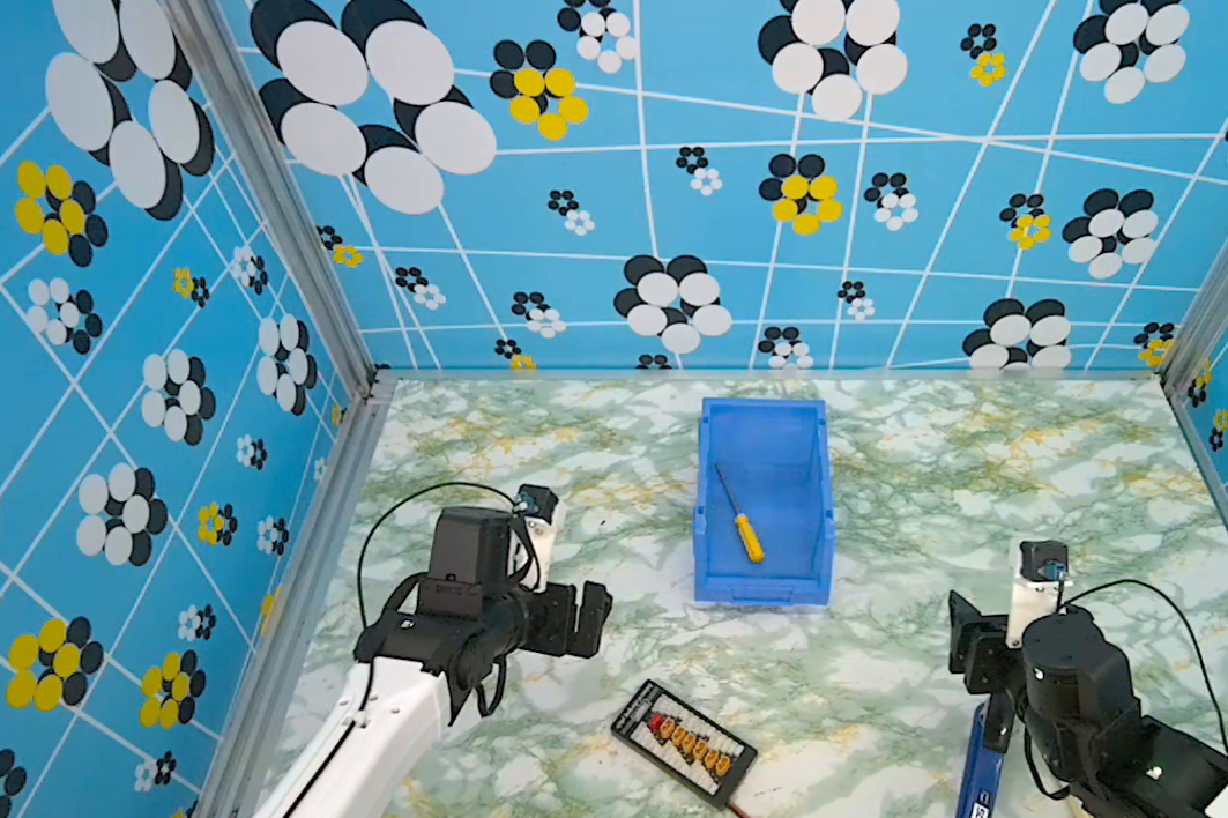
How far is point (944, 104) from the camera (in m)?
0.96
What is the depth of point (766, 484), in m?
1.10
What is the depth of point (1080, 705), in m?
0.60
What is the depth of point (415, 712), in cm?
54.9
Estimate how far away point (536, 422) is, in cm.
117.7
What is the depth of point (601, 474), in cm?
111.7
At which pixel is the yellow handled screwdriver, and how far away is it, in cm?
(748, 535), 103.9 cm
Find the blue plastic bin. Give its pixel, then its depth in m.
(767, 536), 1.069 m
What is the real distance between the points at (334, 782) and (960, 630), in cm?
49.6
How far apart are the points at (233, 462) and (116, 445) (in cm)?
19.2
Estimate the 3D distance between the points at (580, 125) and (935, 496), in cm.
62.7
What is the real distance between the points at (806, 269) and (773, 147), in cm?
17.9
